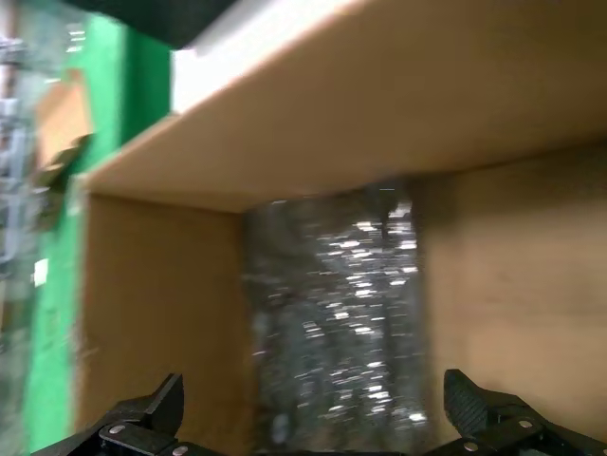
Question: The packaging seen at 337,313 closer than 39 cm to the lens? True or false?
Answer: true

